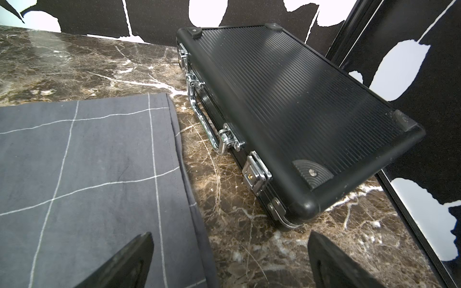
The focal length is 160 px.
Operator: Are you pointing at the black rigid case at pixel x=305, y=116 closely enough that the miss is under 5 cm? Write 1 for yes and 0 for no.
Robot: 0
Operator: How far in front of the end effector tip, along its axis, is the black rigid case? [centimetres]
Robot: 10.4
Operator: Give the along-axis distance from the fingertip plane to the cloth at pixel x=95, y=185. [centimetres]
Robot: 6.3
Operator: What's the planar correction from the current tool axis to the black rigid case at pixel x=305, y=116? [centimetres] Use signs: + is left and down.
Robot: [-8.0, -3.8]
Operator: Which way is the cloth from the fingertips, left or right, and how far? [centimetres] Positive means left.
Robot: 13.3
